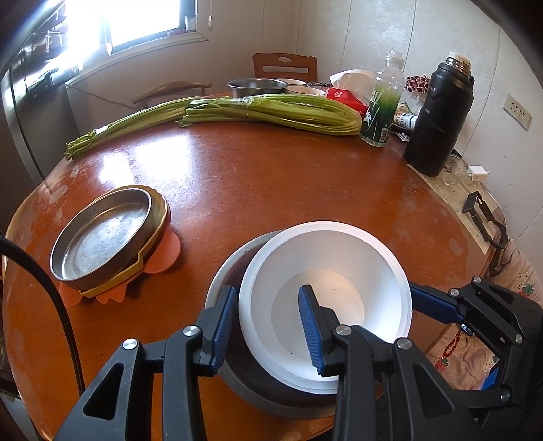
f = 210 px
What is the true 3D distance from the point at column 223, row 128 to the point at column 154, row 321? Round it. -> Looks like 38 centimeters.
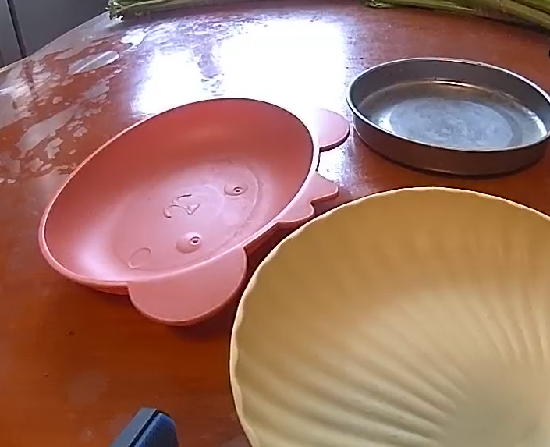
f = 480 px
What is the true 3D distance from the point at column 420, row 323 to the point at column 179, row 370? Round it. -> Looks like 10 centimeters.
